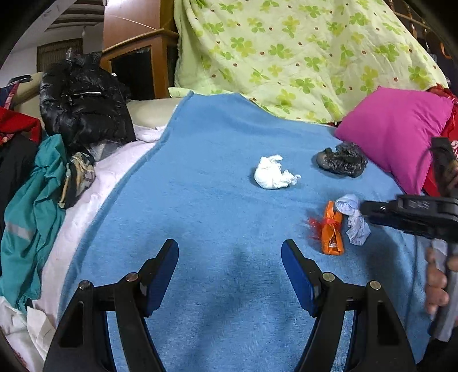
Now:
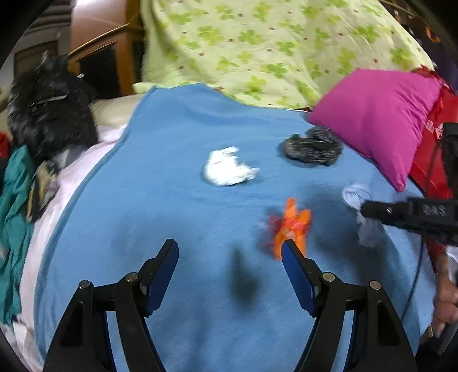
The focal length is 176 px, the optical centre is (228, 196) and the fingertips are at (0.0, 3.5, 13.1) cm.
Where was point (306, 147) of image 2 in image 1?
[337, 160]
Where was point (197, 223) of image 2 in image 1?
[248, 220]
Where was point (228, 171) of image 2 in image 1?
[275, 176]
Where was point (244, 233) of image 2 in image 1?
[289, 229]
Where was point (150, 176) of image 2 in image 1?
[198, 175]
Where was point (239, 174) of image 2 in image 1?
[284, 179]
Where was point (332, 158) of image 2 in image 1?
[358, 171]
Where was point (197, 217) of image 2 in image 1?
[248, 214]
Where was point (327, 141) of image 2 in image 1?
[355, 155]
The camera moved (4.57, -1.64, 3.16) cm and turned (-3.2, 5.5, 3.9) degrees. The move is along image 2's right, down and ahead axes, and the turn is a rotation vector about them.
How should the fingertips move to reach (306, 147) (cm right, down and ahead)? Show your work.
In image 1: (337, 160)
Lens distortion: too large to triangulate
Depth by eye ≈ 27.7 cm
Right of the camera ≈ 13.6 cm
Down from the camera ≈ -8.5 cm
Offset = (right, down, depth) - fingertips = (13.6, -8.5, 27.7) - (0.0, 3.5, 13.1) = (13.6, -12.0, 14.6) cm
If I closed now, would that point be between the fingertips? no
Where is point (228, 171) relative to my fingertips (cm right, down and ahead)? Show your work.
In image 1: (275, 176)
Lens distortion: small
Corrected for the turn = (275, 176) rotated by (3.2, -5.5, -3.9) degrees = (256, 164)
Disparity in x = 256 - 228 = 28 px
Pixels from centre = 256 - 228 = 28 px
Depth = (focal length · move right - pixels from centre · move ahead) / disparity = (176 · 4.57 - 28 · 3.16) / 28 = (804.32 - 88.48) / 28 = 715.84 / 28 = 25.6 cm
Right of the camera = (x - centre x) · depth / focal length = (228 - 228) · 25.6 / 176 = 0.0 cm
Down from the camera = (y - centre y) · depth / focal length = (171 - 196) · 25.6 / 176 = -3.6 cm
Offset = (right, down, depth) - fingertips = (0.0, -3.6, 25.6) - (0.0, 3.5, 13.1) = (0.0, -7.1, 12.5) cm
If I closed now, would that point be between the fingertips? no
